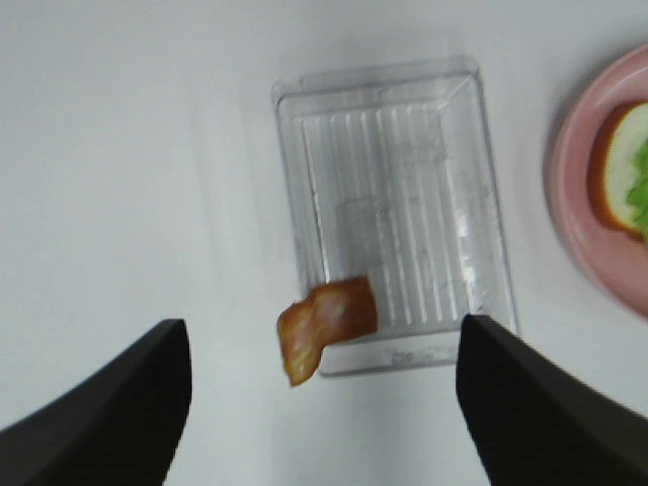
Depth-wise, of point (x=546, y=392) and point (x=59, y=50), the nearer is point (x=546, y=392).
As for point (x=131, y=37) and point (x=490, y=404), the farther away is point (x=131, y=37).
The distance between the lens and point (x=572, y=308) is 0.36 meters.
